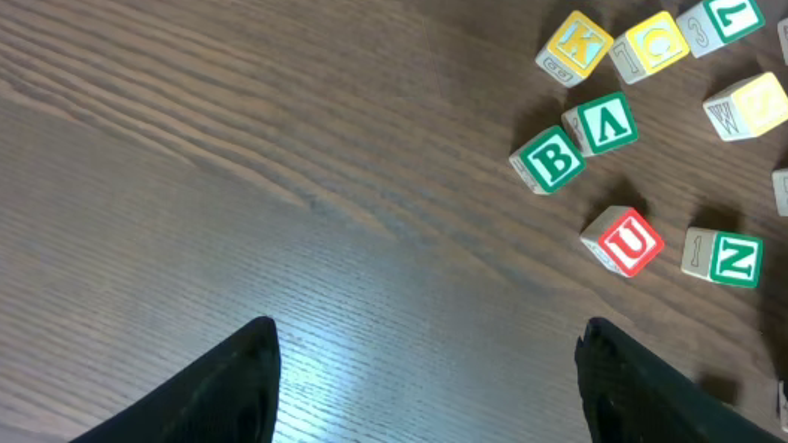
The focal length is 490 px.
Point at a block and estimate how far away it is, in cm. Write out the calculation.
Pixel: (748, 108)
Edges: (735, 83), (762, 133)
Size in pixels = √((762 - 735)² + (133 - 83)²) = 57 px
True size ≈ 3.4 cm
Distance = focal length · true size / size in pixels = 490 · 3.4 / 57 = 29.2 cm
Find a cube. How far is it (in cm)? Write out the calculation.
Pixel: (623, 240)
Edges: (600, 216), (645, 265)
Size in pixels = √((645 - 600)² + (265 - 216)²) = 67 px
True size ≈ 3.7 cm
Distance = focal length · true size / size in pixels = 490 · 3.7 / 67 = 27.1 cm
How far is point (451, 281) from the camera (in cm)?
30.7
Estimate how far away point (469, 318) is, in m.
0.307
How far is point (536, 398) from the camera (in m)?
0.306
